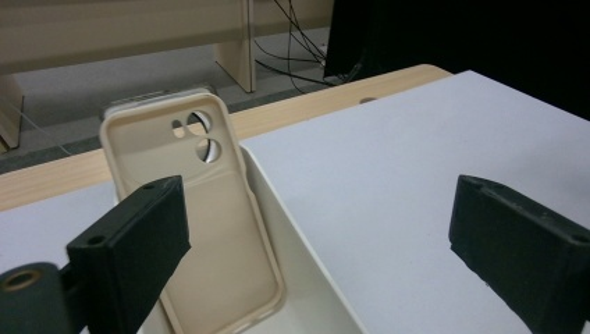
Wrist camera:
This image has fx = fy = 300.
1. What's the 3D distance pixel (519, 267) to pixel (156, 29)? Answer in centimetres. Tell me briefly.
About 163.8 centimeters apart.
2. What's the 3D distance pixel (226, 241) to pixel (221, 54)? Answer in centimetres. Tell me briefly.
About 201.1 centimeters apart.
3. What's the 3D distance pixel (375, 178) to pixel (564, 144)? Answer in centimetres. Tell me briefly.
About 30.5 centimeters apart.
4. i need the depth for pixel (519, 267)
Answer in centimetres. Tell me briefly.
Looks like 7.1 centimeters.
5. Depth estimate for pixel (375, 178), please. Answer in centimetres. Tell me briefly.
Roughly 35.5 centimeters.
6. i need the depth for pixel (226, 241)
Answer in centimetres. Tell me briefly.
I'd estimate 22.2 centimeters.
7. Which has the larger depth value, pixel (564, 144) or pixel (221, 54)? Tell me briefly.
Pixel (221, 54) is the farther one.
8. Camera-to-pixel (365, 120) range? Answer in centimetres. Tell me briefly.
45.1 centimeters from the camera.
